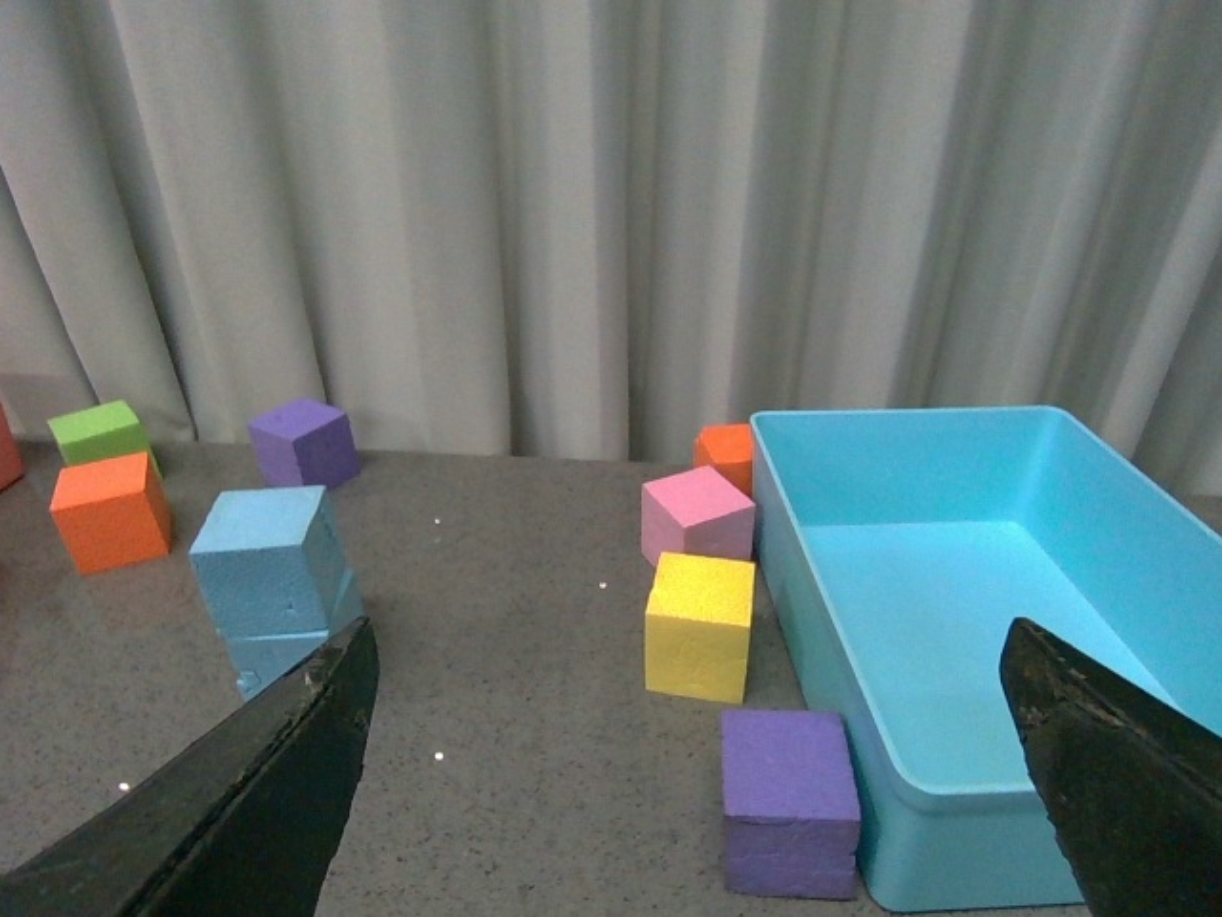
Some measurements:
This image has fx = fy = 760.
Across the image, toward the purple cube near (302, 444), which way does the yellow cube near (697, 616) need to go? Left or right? left
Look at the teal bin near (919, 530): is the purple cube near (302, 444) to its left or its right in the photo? left
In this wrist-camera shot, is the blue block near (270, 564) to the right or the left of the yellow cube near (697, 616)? left
